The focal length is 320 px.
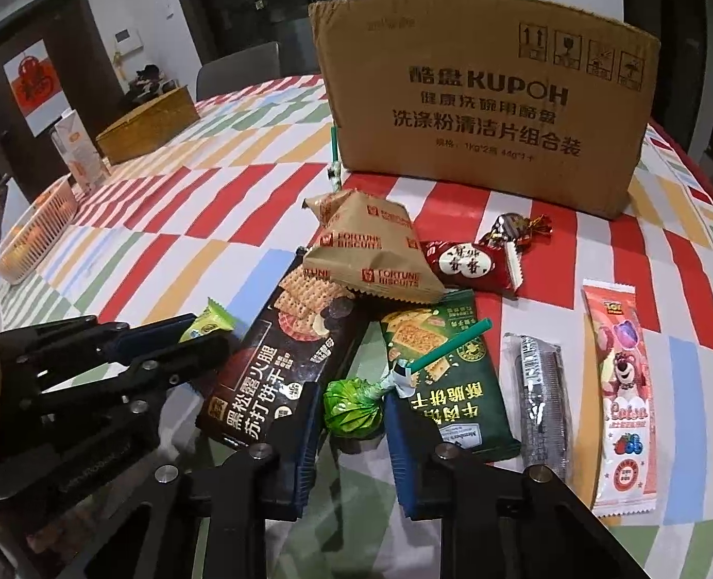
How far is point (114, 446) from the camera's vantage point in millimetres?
69

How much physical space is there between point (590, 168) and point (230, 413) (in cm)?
26.3

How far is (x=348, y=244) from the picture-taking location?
0.140 m

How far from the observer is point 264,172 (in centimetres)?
30.2

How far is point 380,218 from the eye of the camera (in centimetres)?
15.2

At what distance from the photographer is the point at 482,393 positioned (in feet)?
0.396

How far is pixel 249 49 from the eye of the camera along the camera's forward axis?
68.4 cm

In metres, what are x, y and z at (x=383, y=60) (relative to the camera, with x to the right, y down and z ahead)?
(0.018, -0.153, 0.171)

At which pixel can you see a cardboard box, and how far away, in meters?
(492, 105), 0.167 meters

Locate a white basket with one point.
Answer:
(38, 228)

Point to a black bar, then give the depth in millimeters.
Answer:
(541, 398), 109 millimeters

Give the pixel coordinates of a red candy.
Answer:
(472, 265)

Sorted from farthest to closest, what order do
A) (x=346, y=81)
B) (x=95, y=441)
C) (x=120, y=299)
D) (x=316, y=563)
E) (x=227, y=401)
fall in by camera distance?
1. (x=120, y=299)
2. (x=346, y=81)
3. (x=227, y=401)
4. (x=316, y=563)
5. (x=95, y=441)

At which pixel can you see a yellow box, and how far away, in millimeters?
[152, 123], 477 millimeters

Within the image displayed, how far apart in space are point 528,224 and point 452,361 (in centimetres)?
10.5

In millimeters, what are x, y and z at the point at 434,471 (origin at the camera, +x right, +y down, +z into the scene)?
(20, 46, 71)

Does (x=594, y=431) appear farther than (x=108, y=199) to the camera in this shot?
No

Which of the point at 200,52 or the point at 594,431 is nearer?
the point at 594,431

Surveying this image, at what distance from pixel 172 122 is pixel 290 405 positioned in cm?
66.9

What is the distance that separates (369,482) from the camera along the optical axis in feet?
0.377

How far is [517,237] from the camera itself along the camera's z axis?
0.171m

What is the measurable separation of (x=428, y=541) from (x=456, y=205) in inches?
8.11

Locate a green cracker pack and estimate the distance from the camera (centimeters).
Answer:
(450, 362), 13.3 centimeters
